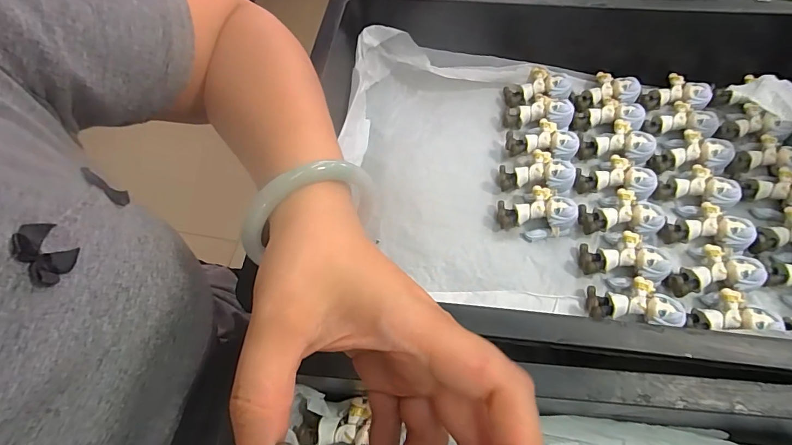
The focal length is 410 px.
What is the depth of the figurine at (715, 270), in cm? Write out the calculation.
Edge pixels: (663, 283), (767, 272)
Actual size ≈ 7.9 cm
Size in the image = √((767 − 663)² + (283 − 272)²) = 105 px
Distance = focal length × actual size / size in the image = 410 × 7.9 / 105 = 30.8 cm
